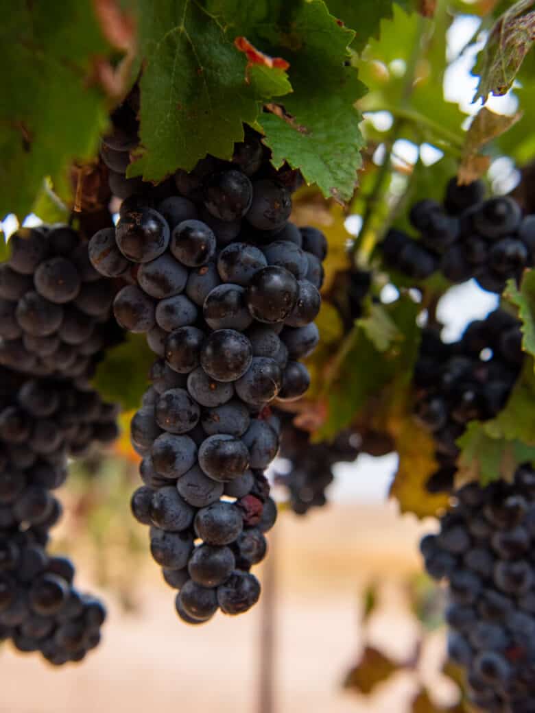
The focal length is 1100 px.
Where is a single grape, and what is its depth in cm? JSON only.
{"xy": [271, 295], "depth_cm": 28.9}
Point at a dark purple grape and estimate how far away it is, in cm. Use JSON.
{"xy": [143, 235], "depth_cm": 29.3}
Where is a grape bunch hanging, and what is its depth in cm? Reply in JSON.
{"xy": [210, 354], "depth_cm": 29.0}
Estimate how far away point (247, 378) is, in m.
0.29
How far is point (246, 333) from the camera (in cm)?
30.0
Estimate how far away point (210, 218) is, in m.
0.30
